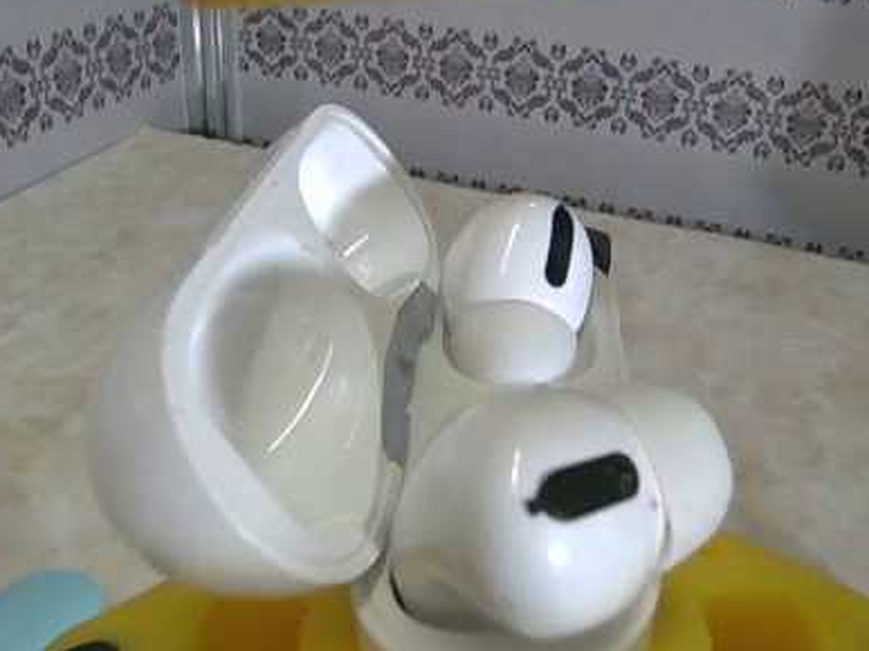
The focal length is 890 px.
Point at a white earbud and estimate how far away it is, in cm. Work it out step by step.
Location: (519, 263)
Endpoints: (443, 290), (591, 290)
Size in the image = 591 - 443 = 148 px
True size ≈ 1.4 cm
Depth = focal length × true size / size in the image = 890 × 1.4 / 148 = 8.4 cm
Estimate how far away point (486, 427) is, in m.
0.054
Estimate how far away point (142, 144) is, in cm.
74.4
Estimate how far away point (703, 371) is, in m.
0.508
